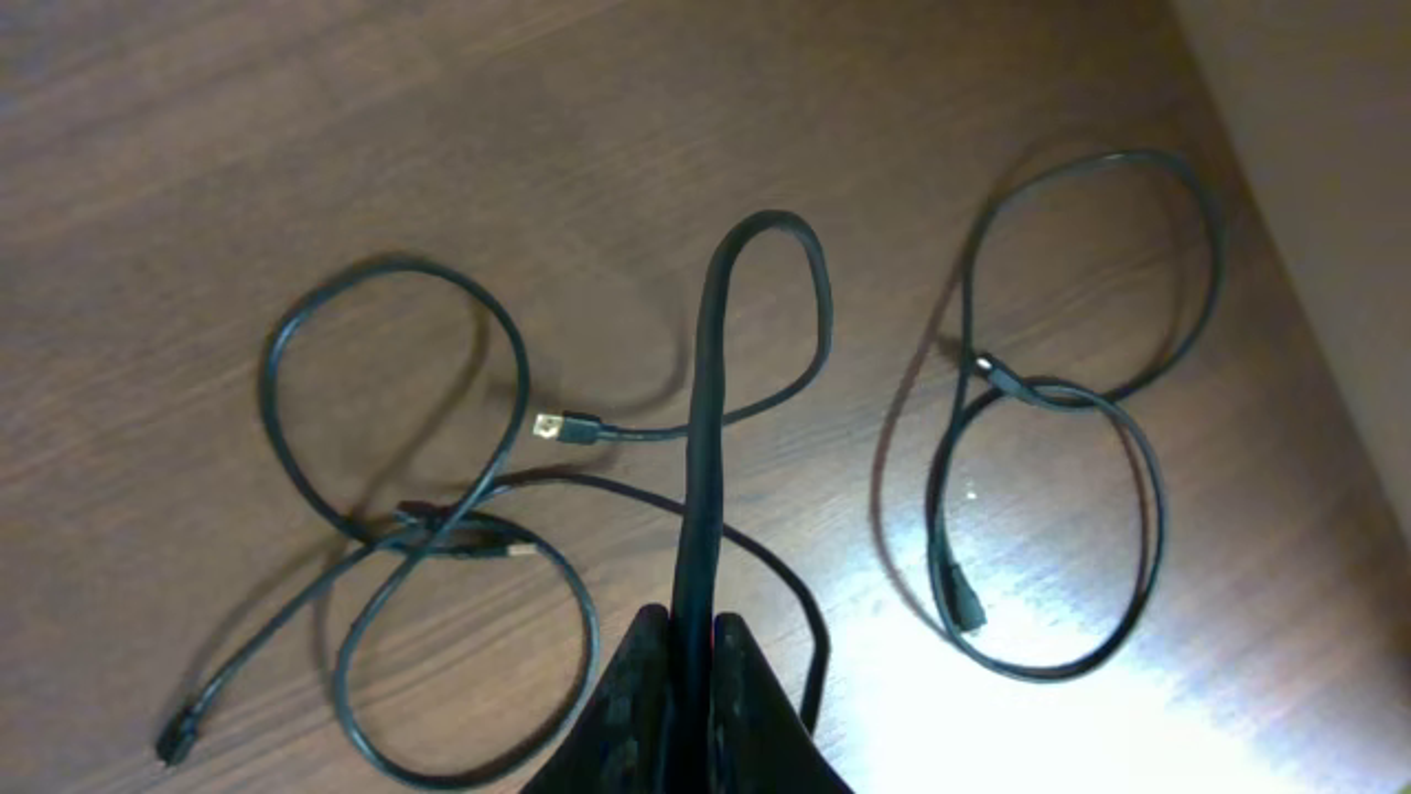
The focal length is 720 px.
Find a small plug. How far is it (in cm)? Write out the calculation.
Position in the image: (569, 428)
Opposite edges: (534, 428), (602, 428)
Apparent span = 602 − 534 = 68 px
True span ≈ 3.6 cm
Distance = focal length × true span / apparent span = 720 × 3.6 / 68 = 38.1 cm
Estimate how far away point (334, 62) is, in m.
0.361
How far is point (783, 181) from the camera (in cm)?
40.2
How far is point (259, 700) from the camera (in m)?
0.348
